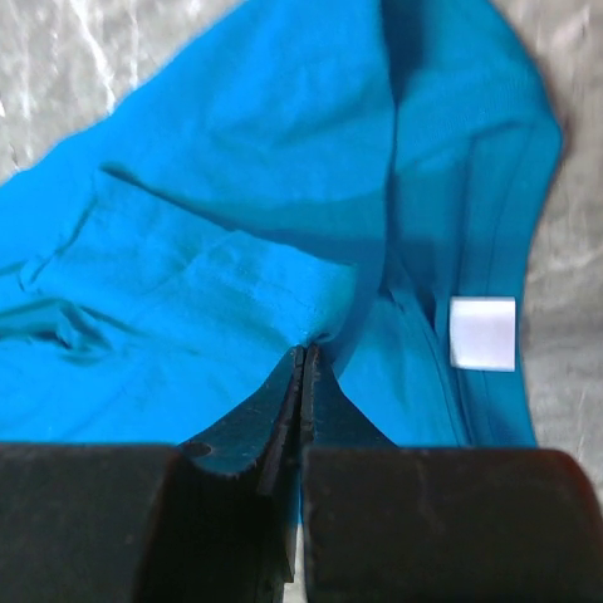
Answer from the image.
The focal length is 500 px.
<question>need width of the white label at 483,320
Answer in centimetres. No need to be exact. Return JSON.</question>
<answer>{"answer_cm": 2}</answer>
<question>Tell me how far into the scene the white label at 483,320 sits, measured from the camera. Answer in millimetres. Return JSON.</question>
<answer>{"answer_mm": 180}</answer>
